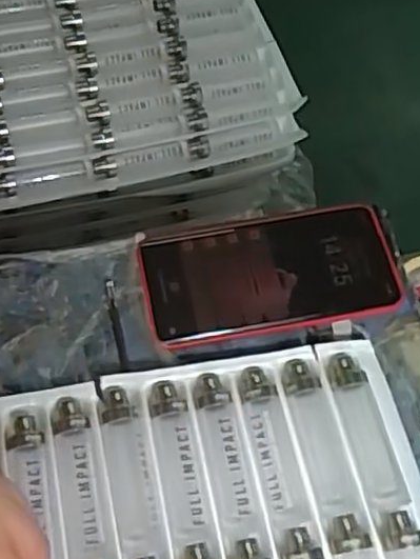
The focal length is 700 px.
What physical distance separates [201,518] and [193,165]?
330mm

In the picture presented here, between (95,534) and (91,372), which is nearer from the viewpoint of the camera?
(95,534)

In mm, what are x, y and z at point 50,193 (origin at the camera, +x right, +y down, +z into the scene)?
(-139, -75, 594)

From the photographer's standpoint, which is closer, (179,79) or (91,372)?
(91,372)

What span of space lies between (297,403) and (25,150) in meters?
0.314

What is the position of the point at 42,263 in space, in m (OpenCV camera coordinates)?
(-0.111, -0.011, 0.457)

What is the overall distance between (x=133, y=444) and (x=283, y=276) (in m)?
0.144

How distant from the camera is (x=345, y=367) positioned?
43.0 centimetres

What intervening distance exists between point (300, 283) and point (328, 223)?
5.1 cm

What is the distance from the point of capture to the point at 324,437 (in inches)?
16.60

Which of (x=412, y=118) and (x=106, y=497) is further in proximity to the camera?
(x=412, y=118)

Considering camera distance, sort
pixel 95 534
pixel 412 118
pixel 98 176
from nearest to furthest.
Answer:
1. pixel 95 534
2. pixel 98 176
3. pixel 412 118

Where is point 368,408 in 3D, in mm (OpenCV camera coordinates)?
(91, 74, 426)

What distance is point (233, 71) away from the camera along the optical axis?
24.99 inches

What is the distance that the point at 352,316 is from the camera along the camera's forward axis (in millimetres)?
459

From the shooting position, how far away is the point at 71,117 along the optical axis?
0.599 meters

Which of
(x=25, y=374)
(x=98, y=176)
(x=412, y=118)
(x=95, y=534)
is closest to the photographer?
(x=95, y=534)

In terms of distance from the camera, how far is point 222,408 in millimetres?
410

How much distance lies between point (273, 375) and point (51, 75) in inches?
13.92

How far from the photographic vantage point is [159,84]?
624 millimetres

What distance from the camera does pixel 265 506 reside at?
1.288ft

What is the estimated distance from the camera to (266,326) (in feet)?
1.475

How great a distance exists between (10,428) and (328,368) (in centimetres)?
19.2
